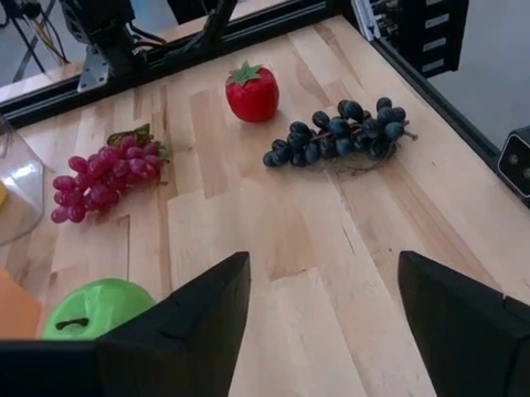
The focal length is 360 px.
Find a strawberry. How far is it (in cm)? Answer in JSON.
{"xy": [252, 90], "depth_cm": 41.0}
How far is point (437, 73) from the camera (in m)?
0.726
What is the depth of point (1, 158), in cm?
40.3
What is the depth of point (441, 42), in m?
0.673
